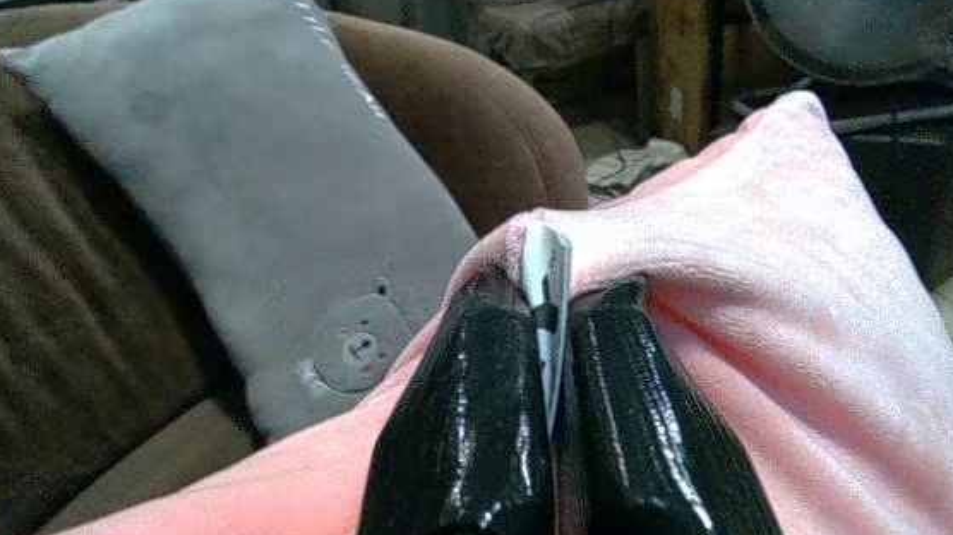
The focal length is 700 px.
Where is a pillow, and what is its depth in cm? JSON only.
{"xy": [216, 96], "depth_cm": 55.0}
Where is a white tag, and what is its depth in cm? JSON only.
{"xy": [544, 259], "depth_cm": 9.0}
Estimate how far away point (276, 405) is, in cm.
53.3
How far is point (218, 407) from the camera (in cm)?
65.4
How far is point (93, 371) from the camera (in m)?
0.583
